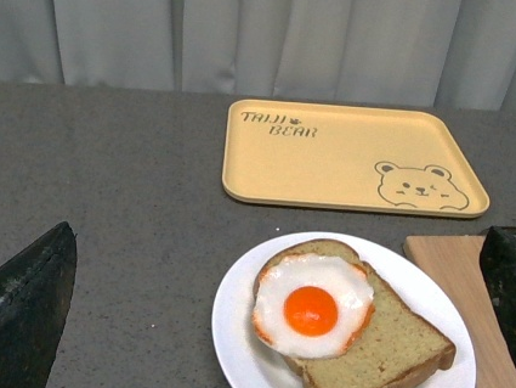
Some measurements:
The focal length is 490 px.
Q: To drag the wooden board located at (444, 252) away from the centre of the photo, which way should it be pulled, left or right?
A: right
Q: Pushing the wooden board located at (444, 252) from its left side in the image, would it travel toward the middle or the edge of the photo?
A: the edge
